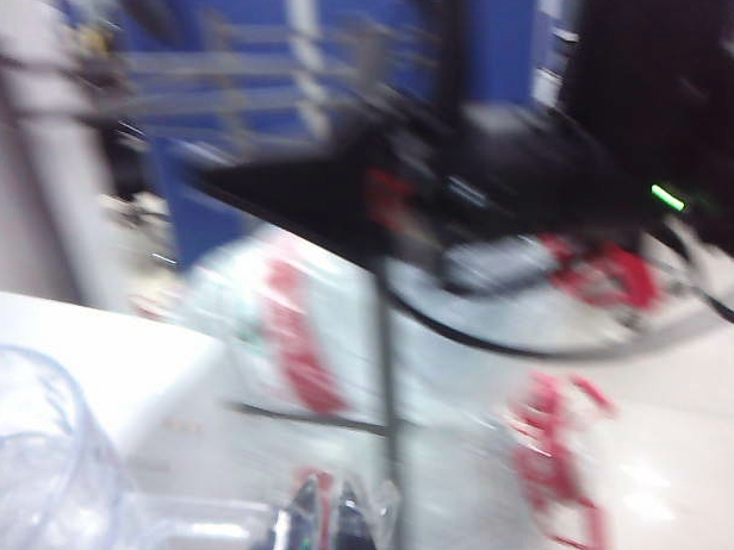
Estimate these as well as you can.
Has the spot at pixel 265,50 got more than 0.7 m of space between it and the camera? Reply YES or NO.

YES

Is the spot at pixel 120,270 more in the foreground than the spot at pixel 134,406? Reply YES or NO.

NO

Taking depth into account, what's the distance between the spot at pixel 28,242 and the spot at pixel 120,270 in m? No need to be exact. Tell me briefly.

Estimated: 0.12 m.

the spot at pixel 14,186 vs the spot at pixel 230,167, which is further away
Answer in a sentence.

It's the spot at pixel 14,186.

In this picture, how far from the camera is the spot at pixel 489,325 in m? No need to be exact. Answer in a sentence.

I'd estimate 0.45 m.

Could you estimate how far the spot at pixel 28,242 is from the camera in m? No need to be exact. Answer in a sentence.

The spot at pixel 28,242 sits about 0.50 m away.

